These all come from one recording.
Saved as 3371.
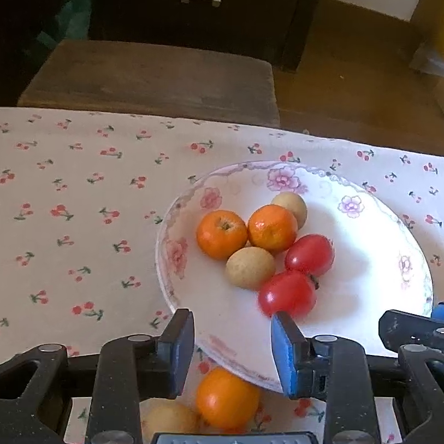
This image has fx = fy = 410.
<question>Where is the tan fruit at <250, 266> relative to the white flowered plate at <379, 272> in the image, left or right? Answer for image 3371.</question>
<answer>Left</answer>
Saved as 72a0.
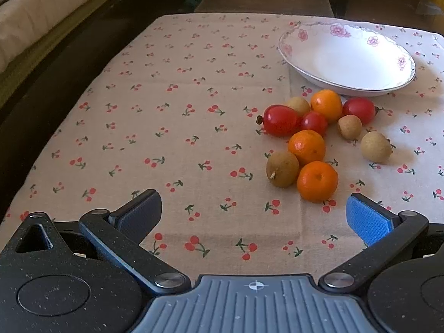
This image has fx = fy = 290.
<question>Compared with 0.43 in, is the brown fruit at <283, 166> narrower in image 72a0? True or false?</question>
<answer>False</answer>
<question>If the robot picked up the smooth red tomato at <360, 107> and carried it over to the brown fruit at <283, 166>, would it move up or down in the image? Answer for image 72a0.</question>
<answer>Down</answer>
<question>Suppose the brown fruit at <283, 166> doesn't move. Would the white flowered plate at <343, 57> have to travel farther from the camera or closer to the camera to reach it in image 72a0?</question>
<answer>Closer</answer>
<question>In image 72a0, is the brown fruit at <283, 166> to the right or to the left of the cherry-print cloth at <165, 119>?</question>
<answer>Right</answer>
